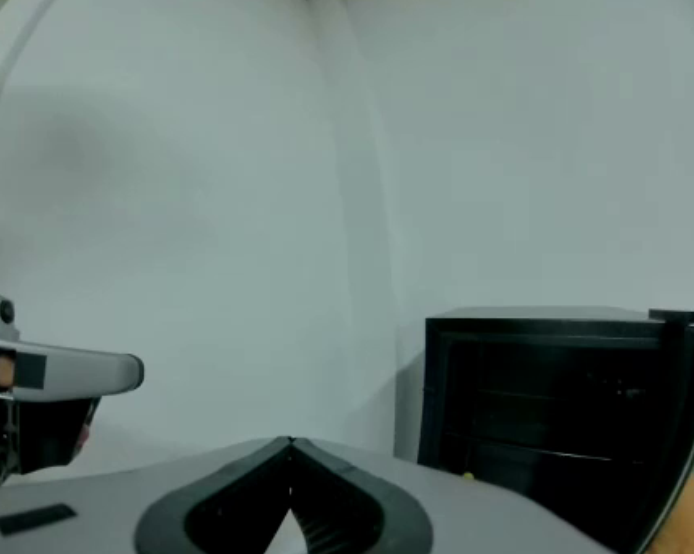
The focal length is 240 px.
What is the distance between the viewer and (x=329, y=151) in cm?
82.4

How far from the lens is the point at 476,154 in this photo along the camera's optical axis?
643 millimetres

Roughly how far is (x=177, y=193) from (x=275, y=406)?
528 millimetres

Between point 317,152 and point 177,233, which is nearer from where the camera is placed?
point 177,233

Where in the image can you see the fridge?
[554, 402]

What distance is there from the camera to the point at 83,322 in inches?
9.40

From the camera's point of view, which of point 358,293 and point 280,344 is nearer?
point 280,344

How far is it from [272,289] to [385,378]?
0.434 metres

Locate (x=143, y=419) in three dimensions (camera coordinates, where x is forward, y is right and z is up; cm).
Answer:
(28.2, -34.7, -23.8)

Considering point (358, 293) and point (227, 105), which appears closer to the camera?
point (227, 105)

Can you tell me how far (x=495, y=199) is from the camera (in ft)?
2.031

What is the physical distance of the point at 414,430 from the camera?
692 millimetres

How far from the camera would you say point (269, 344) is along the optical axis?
536 millimetres

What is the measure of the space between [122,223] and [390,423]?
85.1 cm

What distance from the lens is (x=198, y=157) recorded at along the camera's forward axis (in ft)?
1.464

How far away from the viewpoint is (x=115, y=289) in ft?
0.953

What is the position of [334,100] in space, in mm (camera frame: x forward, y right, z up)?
(869, -24, 676)
